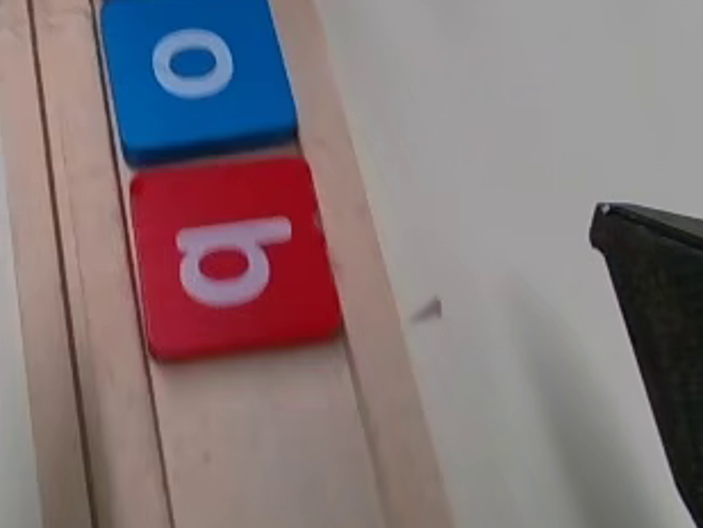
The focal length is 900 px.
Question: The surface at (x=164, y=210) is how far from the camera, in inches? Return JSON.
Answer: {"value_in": 6}

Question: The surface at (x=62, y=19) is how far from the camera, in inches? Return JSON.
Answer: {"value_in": 6}

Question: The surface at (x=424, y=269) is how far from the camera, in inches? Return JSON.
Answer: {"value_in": 6}

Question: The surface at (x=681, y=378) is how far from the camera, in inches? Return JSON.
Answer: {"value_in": 4}

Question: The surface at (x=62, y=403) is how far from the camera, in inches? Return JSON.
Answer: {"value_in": 5}

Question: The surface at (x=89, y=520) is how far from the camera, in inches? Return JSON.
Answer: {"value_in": 5}

